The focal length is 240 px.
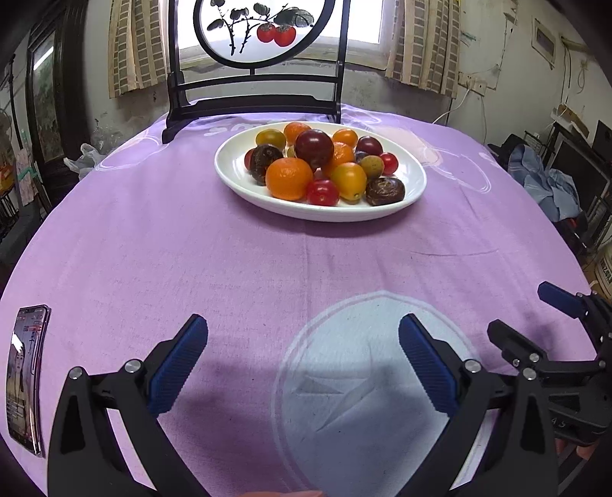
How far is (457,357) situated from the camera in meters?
0.070

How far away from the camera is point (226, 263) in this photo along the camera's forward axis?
7.18 inches

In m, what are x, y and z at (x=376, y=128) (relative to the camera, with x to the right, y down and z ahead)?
(0.150, -0.250, 0.411)

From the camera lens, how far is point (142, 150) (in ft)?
1.102

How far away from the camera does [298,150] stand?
222mm

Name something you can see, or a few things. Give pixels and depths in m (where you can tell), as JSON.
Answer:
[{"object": "white oval plate", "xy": [237, 176]}, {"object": "round painted screen", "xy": [260, 30]}, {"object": "phone", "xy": [25, 378]}, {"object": "dark red plum", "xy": [314, 148], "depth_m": 0.218}]

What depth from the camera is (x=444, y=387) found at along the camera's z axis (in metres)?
0.062

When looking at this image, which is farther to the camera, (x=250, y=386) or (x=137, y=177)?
(x=137, y=177)

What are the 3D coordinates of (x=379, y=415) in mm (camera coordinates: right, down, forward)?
(46, 97, 110)

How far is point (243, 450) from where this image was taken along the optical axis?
9.3cm

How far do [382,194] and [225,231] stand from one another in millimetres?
151

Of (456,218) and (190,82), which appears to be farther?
(190,82)

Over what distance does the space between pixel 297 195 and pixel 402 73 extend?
86.3cm

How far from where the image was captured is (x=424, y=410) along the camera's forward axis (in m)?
0.109

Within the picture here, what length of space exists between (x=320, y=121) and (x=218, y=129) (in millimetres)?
208

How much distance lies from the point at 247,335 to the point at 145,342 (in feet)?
0.249

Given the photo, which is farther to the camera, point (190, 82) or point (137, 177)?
point (190, 82)

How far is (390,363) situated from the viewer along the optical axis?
0.133 metres
